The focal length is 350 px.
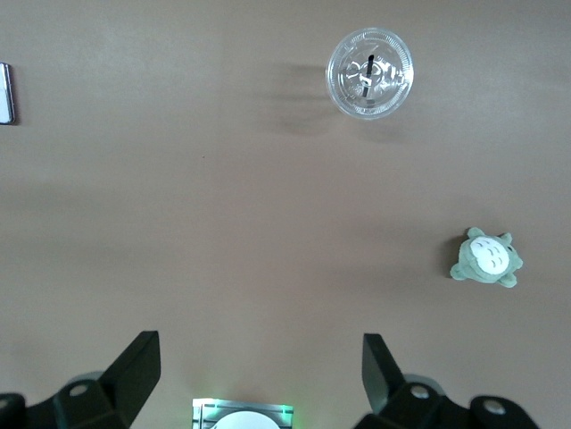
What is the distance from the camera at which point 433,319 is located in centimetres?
62.9

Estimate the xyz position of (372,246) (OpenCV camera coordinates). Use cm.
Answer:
(14.5, 5.2, 59.3)

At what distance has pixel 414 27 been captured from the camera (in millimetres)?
505

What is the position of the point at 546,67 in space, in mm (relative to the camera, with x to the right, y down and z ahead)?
(393, -225, 520)

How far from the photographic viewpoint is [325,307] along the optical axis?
0.622 m

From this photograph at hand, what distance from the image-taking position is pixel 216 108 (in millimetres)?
532

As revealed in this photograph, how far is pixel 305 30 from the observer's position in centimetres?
50.5

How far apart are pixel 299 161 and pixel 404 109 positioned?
0.597 ft

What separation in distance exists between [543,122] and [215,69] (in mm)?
520

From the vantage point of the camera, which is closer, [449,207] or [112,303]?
[449,207]

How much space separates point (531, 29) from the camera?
50.7 cm

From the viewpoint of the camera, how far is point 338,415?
0.685m

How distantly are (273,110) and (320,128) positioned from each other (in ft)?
0.258

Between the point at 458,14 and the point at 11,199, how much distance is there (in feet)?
2.493

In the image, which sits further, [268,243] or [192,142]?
[268,243]

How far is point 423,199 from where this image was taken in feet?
1.877

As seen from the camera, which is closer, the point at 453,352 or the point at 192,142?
the point at 192,142
